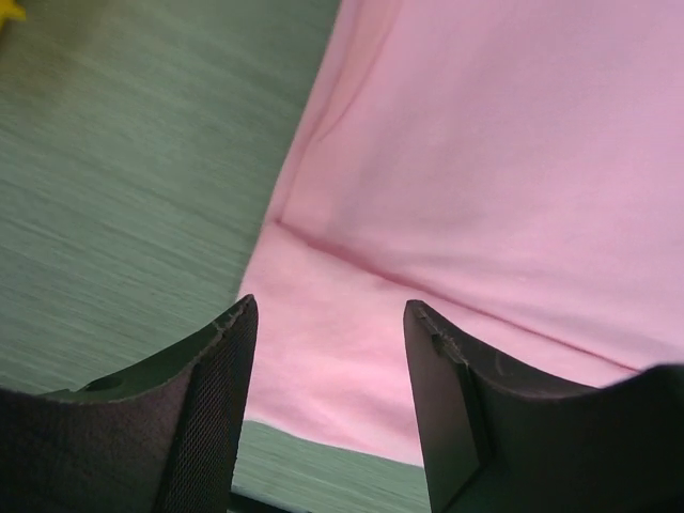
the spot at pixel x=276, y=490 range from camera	0.265 m
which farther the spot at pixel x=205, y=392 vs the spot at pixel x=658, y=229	the spot at pixel x=658, y=229
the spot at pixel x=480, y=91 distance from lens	0.173 m
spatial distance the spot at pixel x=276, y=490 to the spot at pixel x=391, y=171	0.212 m
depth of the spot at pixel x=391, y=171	0.186 m
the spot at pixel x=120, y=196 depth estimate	0.192 m
